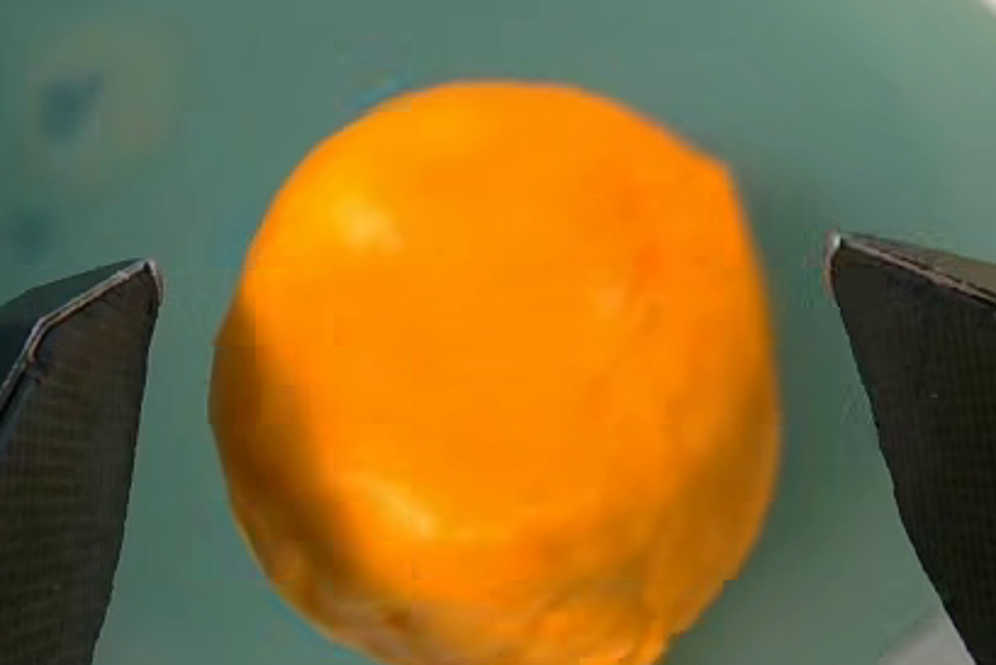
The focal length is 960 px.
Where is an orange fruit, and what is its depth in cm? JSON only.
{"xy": [495, 400], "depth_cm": 8.2}
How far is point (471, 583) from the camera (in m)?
0.080
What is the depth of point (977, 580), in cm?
7.5
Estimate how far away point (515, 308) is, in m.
0.085
